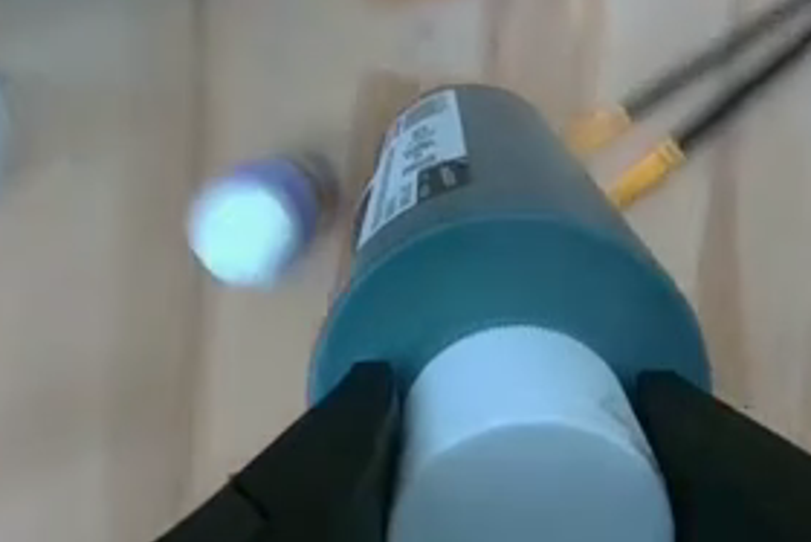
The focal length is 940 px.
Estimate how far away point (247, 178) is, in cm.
26.1
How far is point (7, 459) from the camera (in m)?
0.360
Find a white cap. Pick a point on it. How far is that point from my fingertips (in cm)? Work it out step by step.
Where the fingertips would meet: pixel (515, 407), depth ≈ 11.0 cm
White cap: pixel (531, 505), depth ≈ 8.4 cm
Ahead = object depth − fingertip depth = 8.4 − 11.0 = -2.6 cm
Right of the fingertips ≈ -0.1 cm
Down from the fingertips ≈ 0.4 cm
Total distance = √(ahead² + right² + down²) = √((-2.6)² + (-0.1)² + 0.4²) = 2.6 cm
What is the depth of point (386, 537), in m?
0.087
